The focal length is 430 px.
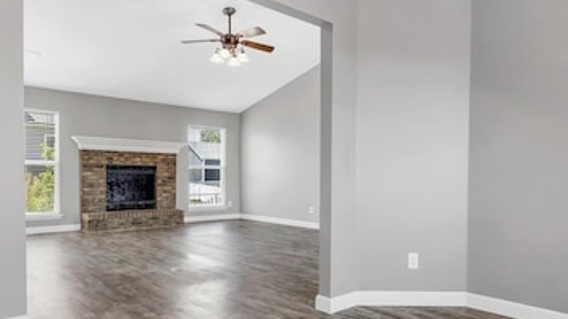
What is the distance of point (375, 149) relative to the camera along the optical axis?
354 centimetres

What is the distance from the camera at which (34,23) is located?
5.90m

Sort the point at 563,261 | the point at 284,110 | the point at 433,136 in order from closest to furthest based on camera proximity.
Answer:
the point at 563,261, the point at 433,136, the point at 284,110

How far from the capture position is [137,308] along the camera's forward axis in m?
3.51

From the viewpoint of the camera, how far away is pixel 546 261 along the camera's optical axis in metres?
2.95

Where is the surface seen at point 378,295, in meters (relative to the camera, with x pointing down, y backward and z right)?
(1.14, -3.46, 0.80)

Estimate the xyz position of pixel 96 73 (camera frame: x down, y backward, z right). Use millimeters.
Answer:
(-1428, -7805, -3137)

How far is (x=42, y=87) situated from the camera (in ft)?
27.4

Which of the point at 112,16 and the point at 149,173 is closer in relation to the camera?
the point at 112,16

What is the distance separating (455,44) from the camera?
11.5 feet

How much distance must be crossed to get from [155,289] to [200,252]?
1959 millimetres

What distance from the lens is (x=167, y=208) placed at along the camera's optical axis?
9.70 meters

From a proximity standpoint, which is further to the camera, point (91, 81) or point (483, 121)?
point (91, 81)

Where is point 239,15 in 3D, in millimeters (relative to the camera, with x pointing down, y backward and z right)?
(-1932, -6109, -560)

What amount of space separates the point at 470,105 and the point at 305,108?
235 inches

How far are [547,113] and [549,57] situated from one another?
0.41m

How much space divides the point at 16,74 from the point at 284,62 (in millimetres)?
5707

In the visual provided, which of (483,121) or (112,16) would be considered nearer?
(483,121)

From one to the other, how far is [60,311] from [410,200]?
2.92 m

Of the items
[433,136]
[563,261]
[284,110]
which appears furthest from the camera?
[284,110]

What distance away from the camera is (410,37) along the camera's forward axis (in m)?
3.55

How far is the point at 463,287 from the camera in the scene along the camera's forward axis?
11.1ft

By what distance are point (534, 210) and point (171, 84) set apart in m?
7.16
